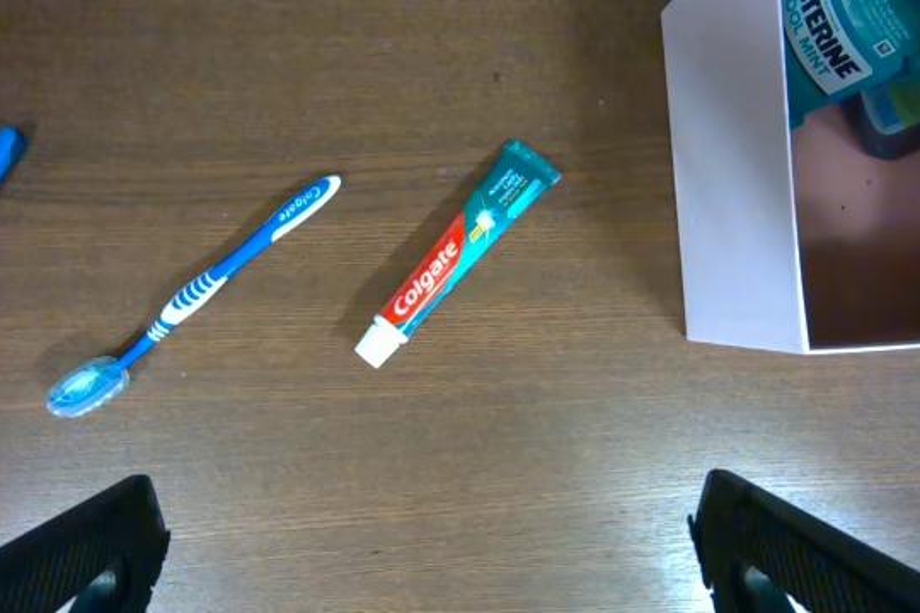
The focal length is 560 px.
- Where do I need to move, side to side and up and down, to be pointing at the teal mouthwash bottle at (862, 41)? Answer in centimetres.
- right 16.7 centimeters; up 7.1 centimeters
- Distance of the toothpaste tube at (522, 177) from the gripper fingertips? Answer in centimetres.
- 23.4 centimeters
- Are my finger tips less than 40 centimeters off from the blue-white toothbrush at (94, 383)?
- yep
- Along the approach direction, how far is the teal mouthwash bottle at (862, 41) past the fingertips? Answer in centimetres.
- 16.6 centimeters
